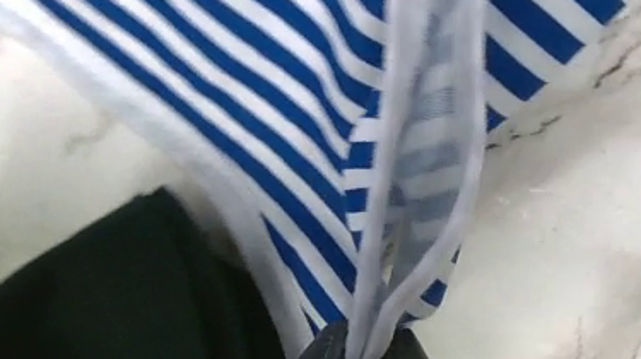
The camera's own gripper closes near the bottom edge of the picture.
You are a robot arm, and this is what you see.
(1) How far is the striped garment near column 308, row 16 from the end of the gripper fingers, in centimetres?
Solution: about 7.4 cm
